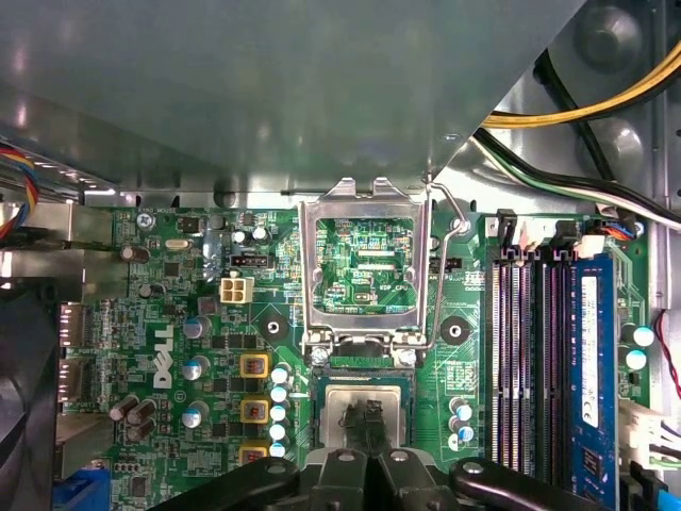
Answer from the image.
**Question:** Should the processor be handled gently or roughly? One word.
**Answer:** Gently

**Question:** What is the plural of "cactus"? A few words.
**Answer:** Cacti or cactuses

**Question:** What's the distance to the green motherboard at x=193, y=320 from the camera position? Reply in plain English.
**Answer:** About 16.9 cm from the camera.

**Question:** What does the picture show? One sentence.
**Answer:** A black gripper reaches toward a processor on a green Dell motherboard inside an open computer, with an open metal socket frame, memory slots and cables around it.

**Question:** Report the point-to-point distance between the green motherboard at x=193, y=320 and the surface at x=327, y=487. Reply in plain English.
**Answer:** Just about 10.1 cm.

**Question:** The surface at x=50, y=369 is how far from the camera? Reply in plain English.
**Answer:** About 12.4 cm.

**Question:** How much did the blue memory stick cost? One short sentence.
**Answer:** I can't tell its price from the photo.

